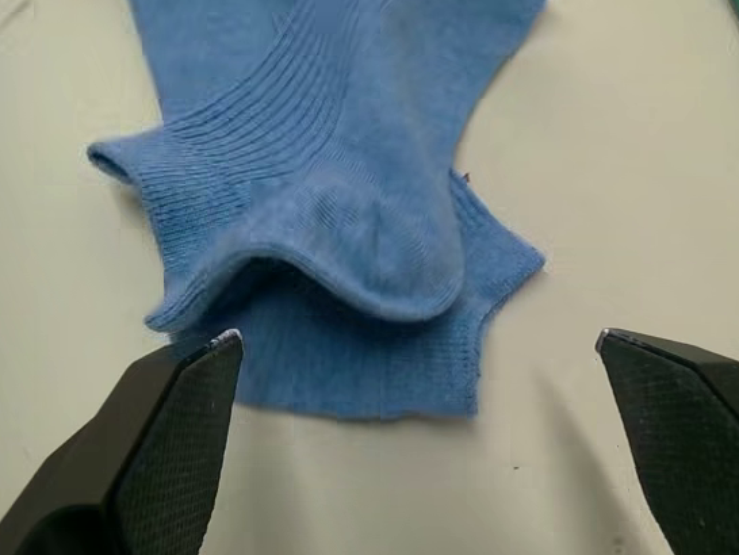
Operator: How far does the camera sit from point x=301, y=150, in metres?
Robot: 0.155 m
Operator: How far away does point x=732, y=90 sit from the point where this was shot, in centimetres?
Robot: 21.4 cm
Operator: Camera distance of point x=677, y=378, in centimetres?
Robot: 7.8 cm
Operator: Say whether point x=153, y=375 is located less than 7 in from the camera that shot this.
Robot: yes
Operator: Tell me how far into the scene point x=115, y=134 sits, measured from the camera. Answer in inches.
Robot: 6.1 in
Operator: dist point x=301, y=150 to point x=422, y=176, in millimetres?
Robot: 37 mm
